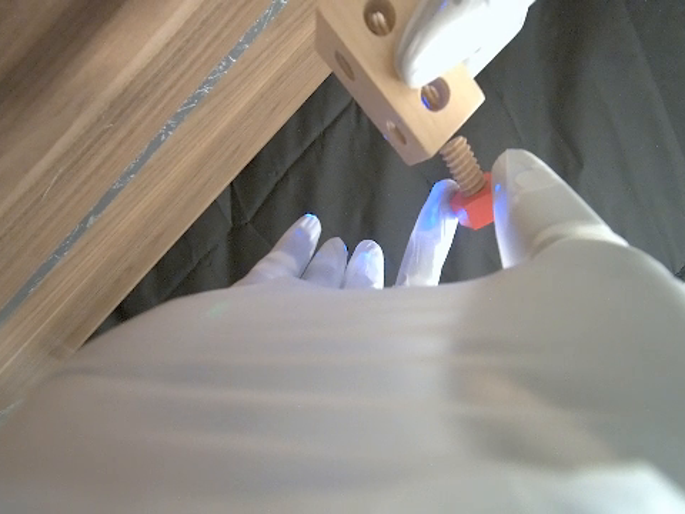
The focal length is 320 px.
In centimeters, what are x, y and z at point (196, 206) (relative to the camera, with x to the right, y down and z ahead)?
(-21.8, -7.0, 51.3)

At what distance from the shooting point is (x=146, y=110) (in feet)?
0.879

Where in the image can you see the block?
(390, 72)

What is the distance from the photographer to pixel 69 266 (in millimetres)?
352

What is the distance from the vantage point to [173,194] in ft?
1.376

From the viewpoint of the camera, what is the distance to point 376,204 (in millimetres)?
572

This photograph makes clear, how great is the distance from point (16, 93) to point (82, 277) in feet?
0.873

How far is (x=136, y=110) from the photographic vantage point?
260 mm

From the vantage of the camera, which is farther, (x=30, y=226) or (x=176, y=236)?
(x=176, y=236)

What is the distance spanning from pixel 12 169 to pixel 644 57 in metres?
0.940

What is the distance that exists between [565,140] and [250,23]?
61.4 centimetres

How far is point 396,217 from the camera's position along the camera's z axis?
576 mm

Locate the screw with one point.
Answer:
(465, 187)

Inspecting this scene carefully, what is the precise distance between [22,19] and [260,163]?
400 millimetres

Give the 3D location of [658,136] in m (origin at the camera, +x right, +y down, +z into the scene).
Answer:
(0.668, -0.236, 0.614)

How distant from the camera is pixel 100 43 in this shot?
19.7 centimetres

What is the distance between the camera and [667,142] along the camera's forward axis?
2.028 feet

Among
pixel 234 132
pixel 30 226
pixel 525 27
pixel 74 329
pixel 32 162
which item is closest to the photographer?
pixel 32 162

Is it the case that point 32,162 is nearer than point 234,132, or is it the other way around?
point 32,162
